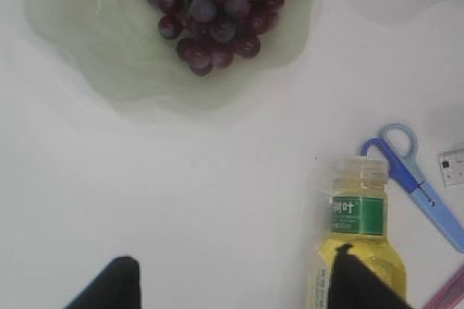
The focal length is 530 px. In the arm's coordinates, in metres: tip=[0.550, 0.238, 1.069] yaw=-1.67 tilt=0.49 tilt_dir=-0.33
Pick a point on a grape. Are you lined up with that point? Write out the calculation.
Grape: pixel (202, 10)
Where the gripper would land: (182, 235)
Error right in the picture ≈ 0.007 m
Error up in the picture ≈ 0.159 m
Picture right, in the arm's axes = (cos(yaw), sin(yaw)) = (cos(-1.67), sin(-1.67)) = (-0.099, -0.995)
Picture up, in the arm's axes = (-sin(yaw), cos(yaw)) = (0.995, -0.099)
Move = error right × picture right + error up × picture up = 0.007 × (-0.099, -0.995) + 0.159 × (0.995, -0.099) = (0.158, -0.023) m
Target = tip + move = (0.550, 0.238) + (0.158, -0.023) = (0.708, 0.215) m
Distance to move = √(0.158² + (-0.023)²) = 0.160 m
Lined up (within 0.02 m)? 0.160 ≥ 0.02, so no
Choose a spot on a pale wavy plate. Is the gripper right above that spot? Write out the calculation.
Pale wavy plate: pixel (78, 7)
Where the gripper would land: (182, 235)
Error right in the picture ≈ -0.084 m
Error up in the picture ≈ 0.175 m
Picture right, in the arm's axes = (cos(yaw), sin(yaw)) = (cos(-1.67), sin(-1.67)) = (-0.099, -0.995)
Picture up, in the arm's axes = (-sin(yaw), cos(yaw)) = (0.995, -0.099)
Move = error right × picture right + error up × picture up = -0.084 × (-0.099, -0.995) + 0.175 × (0.995, -0.099) = (0.182, 0.066) m
Target = tip + move = (0.550, 0.238) + (0.182, 0.066) = (0.732, 0.304) m
Distance to move = √(0.182² + 0.066²) = 0.194 m
Lined up (within 0.02 m)? 0.194 ≥ 0.02, so no
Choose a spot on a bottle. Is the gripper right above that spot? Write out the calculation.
Bottle: pixel (359, 198)
Where the gripper would land: (182, 235)
Error right in the picture ≈ 0.128 m
Error up in the picture ≈ 0.030 m
Picture right, in the arm's axes = (cos(yaw), sin(yaw)) = (cos(-1.67), sin(-1.67)) = (-0.099, -0.995)
Picture up, in the arm's axes = (-sin(yaw), cos(yaw)) = (0.995, -0.099)
Move = error right × picture right + error up × picture up = 0.128 × (-0.099, -0.995) + 0.030 × (0.995, -0.099) = (0.017, -0.130) m
Target = tip + move = (0.550, 0.238) + (0.017, -0.130) = (0.567, 0.108) m
Distance to move = √(0.017² + (-0.130)²) = 0.131 m
Lined up (within 0.02 m)? 0.131 ≥ 0.02, so no
